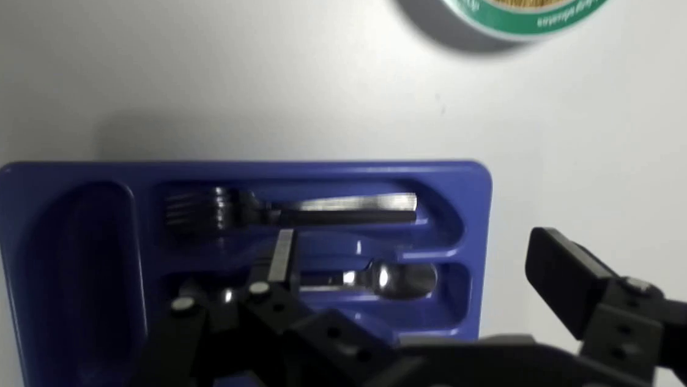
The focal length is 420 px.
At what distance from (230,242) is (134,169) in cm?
8.9

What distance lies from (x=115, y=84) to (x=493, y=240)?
1.082 ft

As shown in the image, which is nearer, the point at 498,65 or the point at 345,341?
the point at 345,341

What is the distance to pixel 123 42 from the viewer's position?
0.300 meters

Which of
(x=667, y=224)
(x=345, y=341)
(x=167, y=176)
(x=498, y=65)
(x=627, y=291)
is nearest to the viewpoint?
(x=345, y=341)

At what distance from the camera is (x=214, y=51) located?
0.309 meters

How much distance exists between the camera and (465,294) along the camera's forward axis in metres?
0.336

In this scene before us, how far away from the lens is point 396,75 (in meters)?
0.330

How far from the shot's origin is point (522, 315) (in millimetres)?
391

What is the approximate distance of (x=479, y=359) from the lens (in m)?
0.085

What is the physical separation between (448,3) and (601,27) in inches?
5.59

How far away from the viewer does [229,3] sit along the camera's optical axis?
0.304 m

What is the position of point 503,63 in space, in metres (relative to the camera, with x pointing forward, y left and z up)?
(0.338, -0.127, 0.104)

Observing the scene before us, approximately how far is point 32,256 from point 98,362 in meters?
0.114

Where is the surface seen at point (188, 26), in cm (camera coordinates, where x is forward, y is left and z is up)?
(30.3, 11.4, 12.2)

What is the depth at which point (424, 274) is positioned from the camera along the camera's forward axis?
14.02 inches

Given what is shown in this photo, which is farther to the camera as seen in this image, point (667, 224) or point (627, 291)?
point (667, 224)

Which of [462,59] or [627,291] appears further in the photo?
[462,59]

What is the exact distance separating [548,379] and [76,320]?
0.366 metres

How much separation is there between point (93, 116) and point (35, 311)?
0.490 ft

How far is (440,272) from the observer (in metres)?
0.355

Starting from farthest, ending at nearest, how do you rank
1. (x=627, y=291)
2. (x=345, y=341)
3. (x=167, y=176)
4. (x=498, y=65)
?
(x=498, y=65) → (x=167, y=176) → (x=627, y=291) → (x=345, y=341)

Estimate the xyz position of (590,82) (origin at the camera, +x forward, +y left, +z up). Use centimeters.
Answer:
(35.1, -20.3, 9.1)
